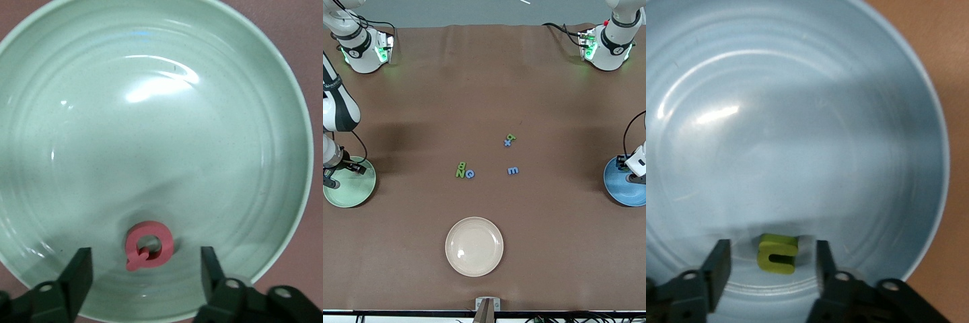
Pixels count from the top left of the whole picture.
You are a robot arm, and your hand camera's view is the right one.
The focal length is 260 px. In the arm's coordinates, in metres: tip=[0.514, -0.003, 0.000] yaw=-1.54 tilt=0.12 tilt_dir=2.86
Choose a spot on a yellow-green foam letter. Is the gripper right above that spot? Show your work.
Yellow-green foam letter: pixel (777, 253)
Where the gripper would land: (772, 262)
Gap right in the image ≈ 0.003 m
Gap up in the image ≈ 0.010 m
Image right, in the arm's axes = (cos(yaw), sin(yaw)) = (cos(-1.54), sin(-1.54)) = (0.031, -1.000)
Image up, in the arm's axes = (-sin(yaw), cos(yaw)) = (1.000, 0.031)
Move = gap right × image right + gap up × image up = 0.003 × (0.031, -1.000) + 0.010 × (1.000, 0.031) = (0.010, -0.003) m
Target = tip + move = (0.514, -0.003) + (0.010, -0.003) = (0.524, -0.006) m
Length of the move = √(0.010² + (-0.003)²) = 0.010 m
Lined up (within 0.02 m)? 0.010 < 0.02, so yes
